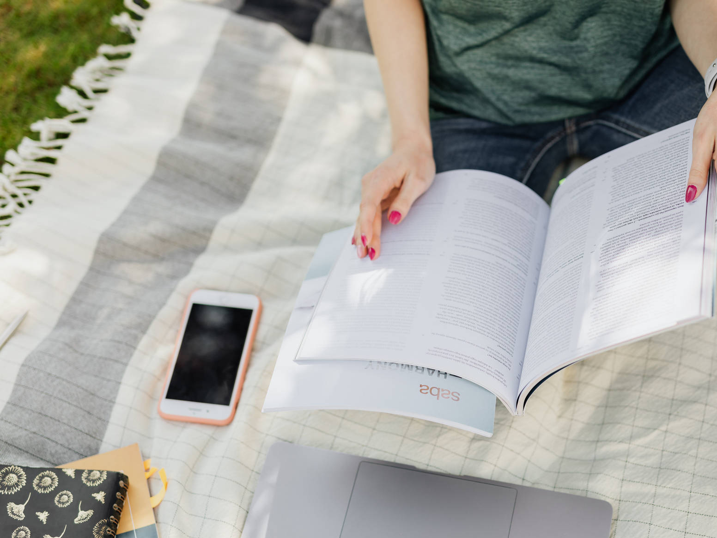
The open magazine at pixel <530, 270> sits 753 mm from the camera.
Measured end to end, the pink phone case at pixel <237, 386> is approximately 138 mm.
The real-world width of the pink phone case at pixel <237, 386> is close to 74 mm.
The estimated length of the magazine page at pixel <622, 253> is 262 mm.
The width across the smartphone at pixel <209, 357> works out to 73 mm.
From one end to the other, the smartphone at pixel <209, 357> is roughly 135 mm.
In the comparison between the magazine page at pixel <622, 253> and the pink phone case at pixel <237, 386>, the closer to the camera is the magazine page.
